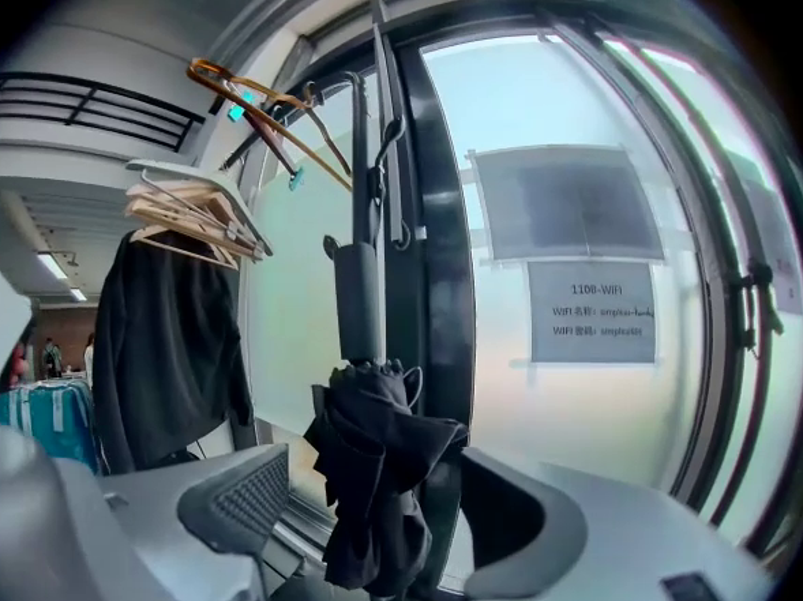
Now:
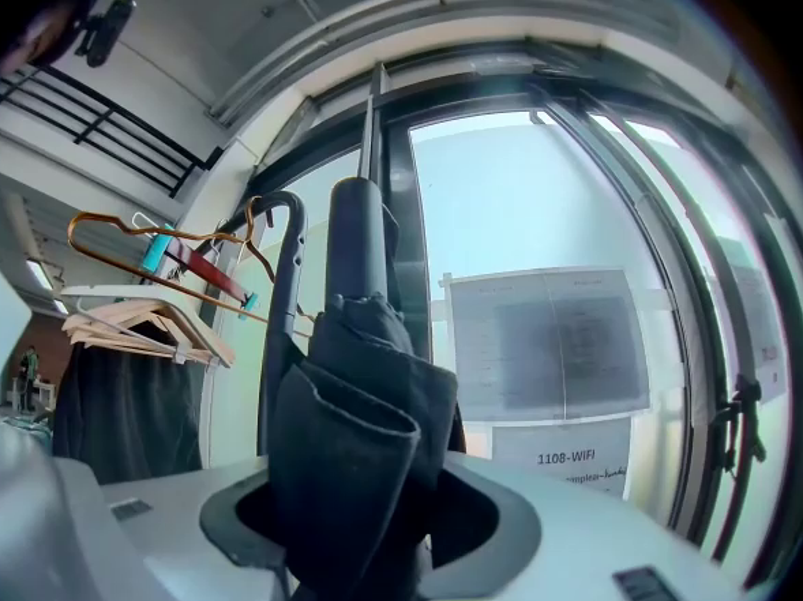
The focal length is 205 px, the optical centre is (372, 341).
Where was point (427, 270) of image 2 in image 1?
[453, 150]
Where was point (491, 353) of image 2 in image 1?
[517, 205]
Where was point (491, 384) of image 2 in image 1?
[519, 226]
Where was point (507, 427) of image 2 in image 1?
[541, 261]
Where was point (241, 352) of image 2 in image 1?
[276, 261]
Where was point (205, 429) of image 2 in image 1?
[243, 347]
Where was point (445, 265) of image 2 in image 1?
[468, 145]
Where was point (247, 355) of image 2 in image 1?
[283, 261]
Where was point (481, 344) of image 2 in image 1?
[507, 198]
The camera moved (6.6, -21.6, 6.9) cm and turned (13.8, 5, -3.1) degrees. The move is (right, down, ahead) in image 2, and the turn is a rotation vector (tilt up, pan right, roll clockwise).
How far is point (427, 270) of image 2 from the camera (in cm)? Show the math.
In image 1: (453, 150)
Lens distortion: too large to triangulate
Depth by eye: about 46.9 cm
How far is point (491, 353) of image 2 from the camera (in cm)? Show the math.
In image 1: (517, 205)
Lens distortion: too large to triangulate
Depth by eye: about 37.3 cm
